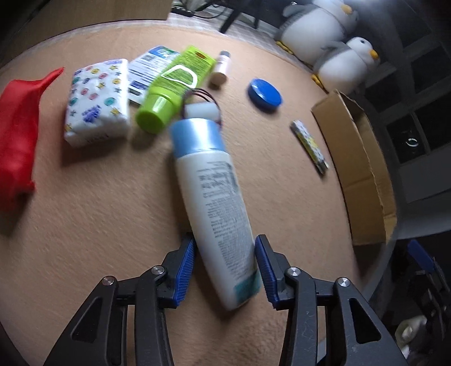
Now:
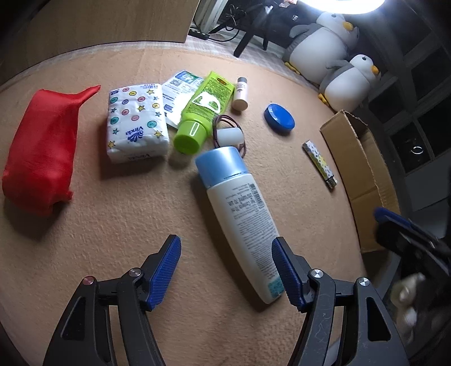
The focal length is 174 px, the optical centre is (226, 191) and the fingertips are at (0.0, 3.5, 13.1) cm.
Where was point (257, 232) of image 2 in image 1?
[228, 219]
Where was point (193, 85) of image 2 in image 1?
[168, 59]
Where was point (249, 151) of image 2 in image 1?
[226, 128]
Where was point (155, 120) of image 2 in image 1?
[113, 96]
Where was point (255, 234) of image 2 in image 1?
[225, 220]
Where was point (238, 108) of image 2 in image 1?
[217, 82]
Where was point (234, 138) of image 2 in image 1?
[208, 113]
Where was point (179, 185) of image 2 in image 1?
[142, 169]
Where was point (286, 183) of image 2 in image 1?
[269, 166]
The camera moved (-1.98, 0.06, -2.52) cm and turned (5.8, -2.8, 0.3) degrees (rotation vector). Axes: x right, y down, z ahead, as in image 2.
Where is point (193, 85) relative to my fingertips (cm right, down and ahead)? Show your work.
In image 1: (168, 59)
Lens distortion: too large to triangulate
Estimated depth ≈ 20.8 cm
Right of the camera ≈ -4.5 cm
Down from the camera ≈ -14.9 cm
From the fingertips = (right, down, depth) - fingertips = (-4.5, -14.9, 20.8) - (0.0, 3.5, 13.1) = (-4.5, -18.4, 7.7) cm
Between the fingers? no
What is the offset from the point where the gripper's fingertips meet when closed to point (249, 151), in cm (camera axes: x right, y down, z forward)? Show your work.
In image 1: (226, 128)
Lens distortion: small
With the camera's turn undone = (226, 128) rotated by (-5.8, 2.8, -0.3) degrees = (234, 147)
Parallax in x = 234 - 249 = -15 px
Pixels from centre = 234 - 226 = 8 px
Depth = (focal length * move right - pixels from centre * move ahead) / parallax = (174 * (-1.98) - 8 * (-2.52)) / (-15) = (-344.52 - (-20.16)) / (-15) = -324.36 / (-15) = 21.6 cm
Right of the camera ≈ 3.0 cm
Down from the camera ≈ -5.2 cm
From the fingertips = (right, down, depth) - fingertips = (3.0, -5.2, 21.6) - (0.0, 3.5, 13.1) = (3.0, -8.7, 8.5) cm
Between the fingers? no
